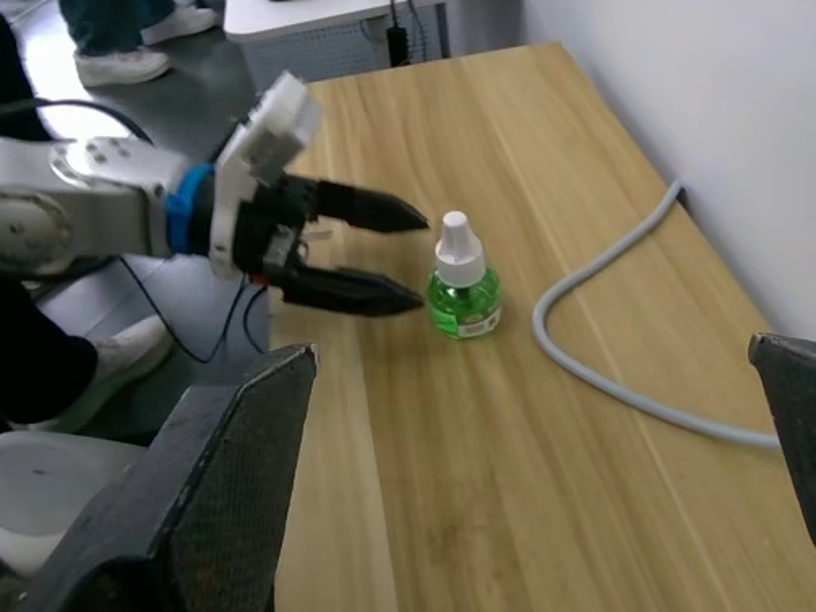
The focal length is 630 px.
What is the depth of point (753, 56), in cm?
38.0
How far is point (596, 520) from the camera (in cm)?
30.0
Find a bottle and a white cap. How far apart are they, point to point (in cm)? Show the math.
Bottle: pixel (463, 284), depth ≈ 36.5 cm
White cap: pixel (459, 249), depth ≈ 35.3 cm
Offset in the image plane ≈ 2.0 cm
Depth offset = 36.5 - 35.3 = 1.2 cm
Distance = √(offset in the image plane² + depth offset²) = √(2.0² + 1.2²) = 2.3 cm
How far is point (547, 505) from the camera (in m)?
0.307
